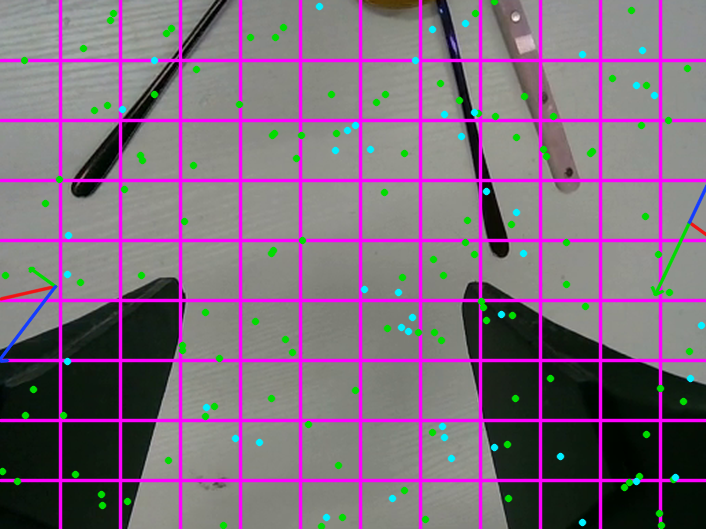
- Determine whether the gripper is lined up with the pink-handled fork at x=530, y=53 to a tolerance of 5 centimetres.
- no
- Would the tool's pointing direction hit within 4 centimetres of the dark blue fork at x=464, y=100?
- no
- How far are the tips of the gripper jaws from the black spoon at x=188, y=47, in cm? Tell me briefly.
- The gap is 17 centimetres.
